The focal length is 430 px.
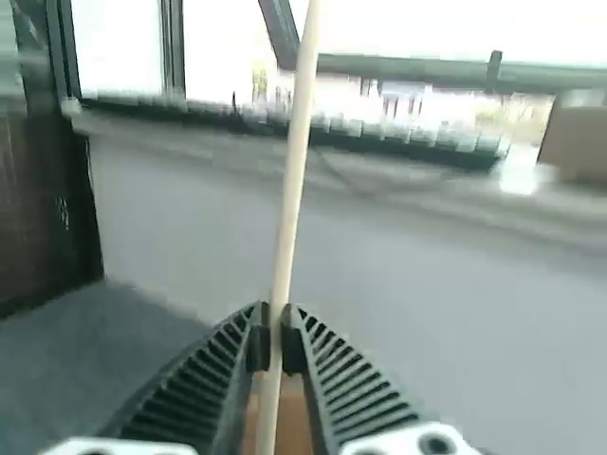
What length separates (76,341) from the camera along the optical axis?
486mm

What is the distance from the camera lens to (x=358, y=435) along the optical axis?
79 millimetres

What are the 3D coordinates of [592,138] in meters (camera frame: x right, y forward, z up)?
(0.175, 0.270, 0.056)

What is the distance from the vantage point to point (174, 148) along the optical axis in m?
0.528

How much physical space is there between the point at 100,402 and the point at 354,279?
10.78 inches

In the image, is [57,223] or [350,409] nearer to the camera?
[350,409]

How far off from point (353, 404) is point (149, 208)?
58.1cm

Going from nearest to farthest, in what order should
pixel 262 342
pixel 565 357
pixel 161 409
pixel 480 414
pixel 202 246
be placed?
pixel 161 409, pixel 262 342, pixel 565 357, pixel 480 414, pixel 202 246

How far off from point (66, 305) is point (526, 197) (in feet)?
1.764

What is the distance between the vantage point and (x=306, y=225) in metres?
0.445

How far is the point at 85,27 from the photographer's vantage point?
526mm

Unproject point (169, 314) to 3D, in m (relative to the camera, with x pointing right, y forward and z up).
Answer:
(-0.187, 0.550, -0.110)

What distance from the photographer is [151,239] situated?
2.071 ft

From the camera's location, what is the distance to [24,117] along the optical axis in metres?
0.510

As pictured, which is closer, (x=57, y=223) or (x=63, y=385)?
(x=63, y=385)

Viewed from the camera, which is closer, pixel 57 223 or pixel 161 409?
pixel 161 409

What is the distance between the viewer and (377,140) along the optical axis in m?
0.344

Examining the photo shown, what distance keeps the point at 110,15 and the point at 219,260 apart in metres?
0.342

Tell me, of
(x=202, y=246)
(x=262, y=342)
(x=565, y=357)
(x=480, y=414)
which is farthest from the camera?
(x=202, y=246)

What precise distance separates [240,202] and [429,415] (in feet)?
1.411

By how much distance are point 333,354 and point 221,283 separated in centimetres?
48.4

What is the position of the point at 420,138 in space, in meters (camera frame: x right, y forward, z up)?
(0.080, 0.322, 0.067)

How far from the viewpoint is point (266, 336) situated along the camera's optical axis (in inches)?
4.58
